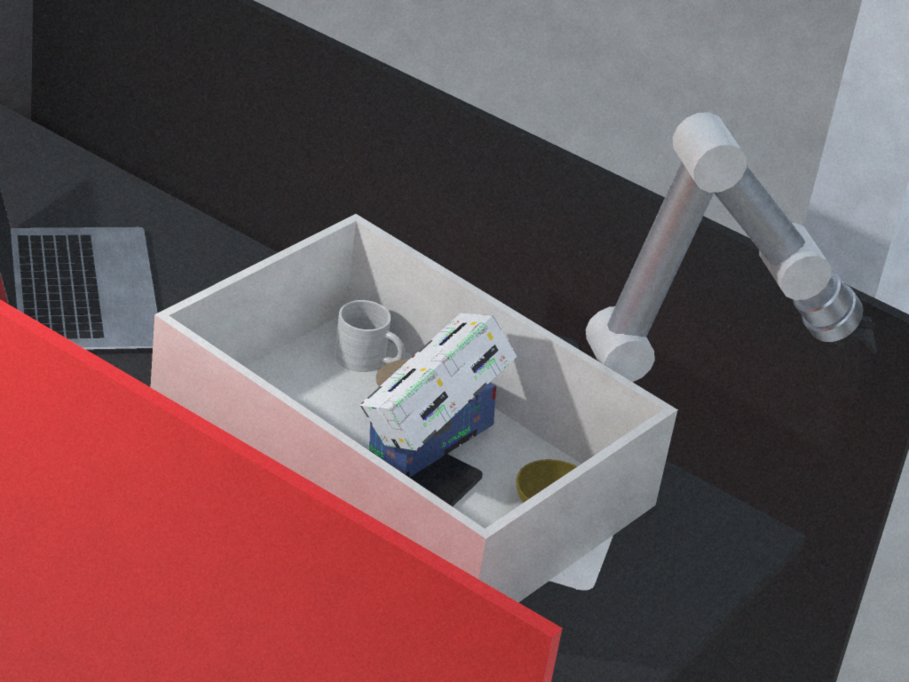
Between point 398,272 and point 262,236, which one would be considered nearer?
point 398,272

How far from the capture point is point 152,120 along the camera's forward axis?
406.3 centimetres

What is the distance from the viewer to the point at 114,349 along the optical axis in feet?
10.849

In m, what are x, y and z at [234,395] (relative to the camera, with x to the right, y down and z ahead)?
(-0.294, 0.073, 3.065)

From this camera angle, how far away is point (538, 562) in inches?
117.43

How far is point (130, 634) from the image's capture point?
2.930 m

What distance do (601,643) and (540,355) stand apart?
17.93 inches

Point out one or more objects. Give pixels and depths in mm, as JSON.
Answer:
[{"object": "box", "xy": [438, 381], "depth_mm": 3085}]

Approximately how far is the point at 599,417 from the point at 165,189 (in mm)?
1247

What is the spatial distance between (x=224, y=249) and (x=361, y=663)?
3.458 ft

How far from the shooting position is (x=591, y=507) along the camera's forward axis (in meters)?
3.028

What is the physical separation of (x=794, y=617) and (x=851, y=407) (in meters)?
0.427

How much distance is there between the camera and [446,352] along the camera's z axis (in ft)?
10.181

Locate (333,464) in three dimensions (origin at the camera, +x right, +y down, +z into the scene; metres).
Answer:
(-0.158, 0.161, 2.979)

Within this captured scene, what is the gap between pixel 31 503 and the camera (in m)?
2.936

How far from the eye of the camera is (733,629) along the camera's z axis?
12.319ft

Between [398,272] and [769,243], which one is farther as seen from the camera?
[398,272]
